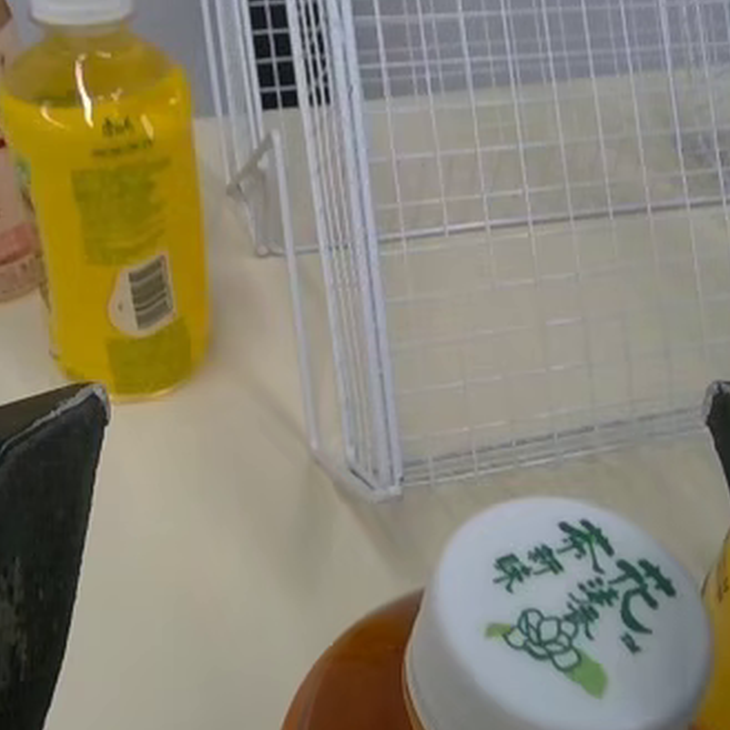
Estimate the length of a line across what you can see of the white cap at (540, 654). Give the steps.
Actual span ≈ 2.8 cm
Edges: (421, 606), (695, 716)
Span in pixels = √((695 - 421)² + (716 - 606)²) = 295 px
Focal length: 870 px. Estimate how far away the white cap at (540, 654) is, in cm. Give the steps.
Depth = focal length · actual span / span in pixels = 870 · 2.8 / 295 = 8.3 cm
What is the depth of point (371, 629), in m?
0.13
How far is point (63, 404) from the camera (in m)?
0.09
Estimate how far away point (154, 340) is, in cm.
31.4
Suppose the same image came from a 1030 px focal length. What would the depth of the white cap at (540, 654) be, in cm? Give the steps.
Depth = focal length · actual span / span in pixels = 1030 · 2.8 / 295 = 9.8 cm
